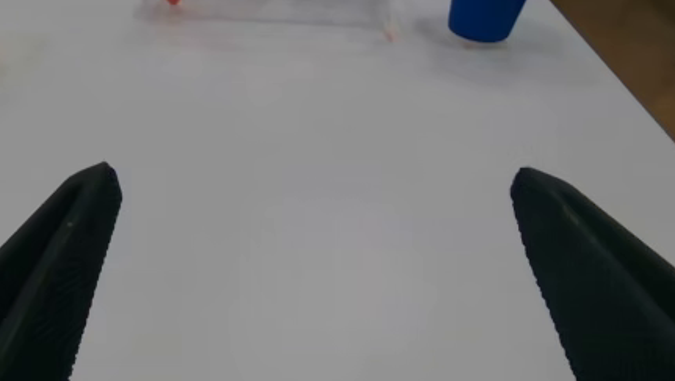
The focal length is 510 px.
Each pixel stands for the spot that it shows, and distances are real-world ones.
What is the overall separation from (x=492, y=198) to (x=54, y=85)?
0.344 meters

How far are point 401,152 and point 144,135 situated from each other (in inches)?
7.26

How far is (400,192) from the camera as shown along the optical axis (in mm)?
340

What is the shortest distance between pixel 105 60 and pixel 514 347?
0.383 m

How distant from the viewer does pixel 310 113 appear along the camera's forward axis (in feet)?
1.297

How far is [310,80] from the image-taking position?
1.414 ft

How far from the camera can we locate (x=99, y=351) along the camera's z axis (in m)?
0.230

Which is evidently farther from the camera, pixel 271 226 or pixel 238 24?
pixel 238 24

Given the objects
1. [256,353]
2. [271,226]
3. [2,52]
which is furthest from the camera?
[2,52]

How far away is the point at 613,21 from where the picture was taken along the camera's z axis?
2.451m

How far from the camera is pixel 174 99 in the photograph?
391mm

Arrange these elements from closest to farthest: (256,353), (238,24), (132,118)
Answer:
1. (256,353)
2. (132,118)
3. (238,24)

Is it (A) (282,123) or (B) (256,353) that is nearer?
(B) (256,353)

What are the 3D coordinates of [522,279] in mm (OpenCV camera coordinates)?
(102, 50, 297)

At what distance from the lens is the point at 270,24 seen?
50.3cm

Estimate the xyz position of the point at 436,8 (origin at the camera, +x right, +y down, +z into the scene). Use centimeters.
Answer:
(10.4, -19.5, 56.6)

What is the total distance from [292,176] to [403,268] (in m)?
0.098

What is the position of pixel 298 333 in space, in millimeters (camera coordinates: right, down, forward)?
(-20, 72, 253)

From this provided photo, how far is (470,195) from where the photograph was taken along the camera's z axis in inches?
13.62

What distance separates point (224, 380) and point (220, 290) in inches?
1.99

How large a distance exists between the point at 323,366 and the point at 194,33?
35.3 cm

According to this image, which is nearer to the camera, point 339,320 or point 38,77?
point 339,320

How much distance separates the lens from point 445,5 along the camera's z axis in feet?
1.874
